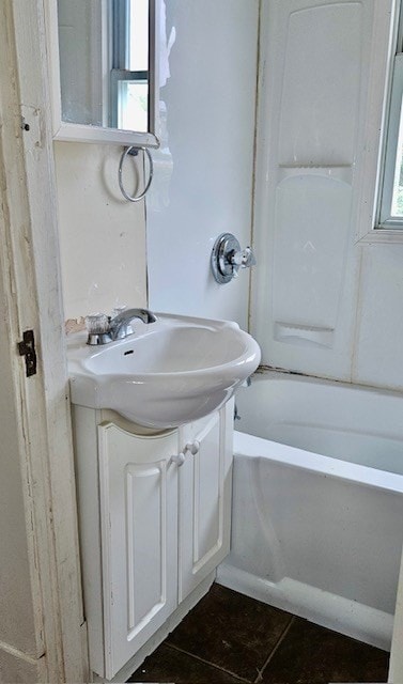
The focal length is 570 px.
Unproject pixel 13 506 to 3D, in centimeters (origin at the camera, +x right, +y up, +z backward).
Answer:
(-41, -35, -123)

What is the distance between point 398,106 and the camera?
2133 mm

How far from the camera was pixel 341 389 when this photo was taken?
2.36 meters

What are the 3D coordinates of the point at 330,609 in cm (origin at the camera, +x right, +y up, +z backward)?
(38, -78, -167)

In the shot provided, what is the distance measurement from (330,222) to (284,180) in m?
0.26

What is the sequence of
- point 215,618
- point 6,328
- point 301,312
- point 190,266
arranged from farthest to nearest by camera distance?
point 301,312, point 190,266, point 215,618, point 6,328

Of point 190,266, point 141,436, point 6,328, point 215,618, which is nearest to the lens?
point 6,328

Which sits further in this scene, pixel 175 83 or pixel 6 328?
pixel 175 83

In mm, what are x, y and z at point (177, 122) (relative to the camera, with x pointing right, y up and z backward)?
(-76, 713, -1848)

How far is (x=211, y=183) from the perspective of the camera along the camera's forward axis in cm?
208

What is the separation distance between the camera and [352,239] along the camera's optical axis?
224cm

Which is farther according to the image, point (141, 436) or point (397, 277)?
point (397, 277)

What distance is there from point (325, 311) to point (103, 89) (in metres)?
1.30

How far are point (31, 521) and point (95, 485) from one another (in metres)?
0.15

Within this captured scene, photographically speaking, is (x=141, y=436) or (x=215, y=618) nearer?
(x=141, y=436)

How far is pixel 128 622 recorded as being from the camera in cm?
139

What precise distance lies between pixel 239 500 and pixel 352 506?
13.9 inches

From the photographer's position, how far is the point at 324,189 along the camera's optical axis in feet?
7.42

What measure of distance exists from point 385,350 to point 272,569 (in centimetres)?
99

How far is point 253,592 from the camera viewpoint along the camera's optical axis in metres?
1.79

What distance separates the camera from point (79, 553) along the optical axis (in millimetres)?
1320

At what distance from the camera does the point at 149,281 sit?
180cm

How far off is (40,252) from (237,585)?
1263mm
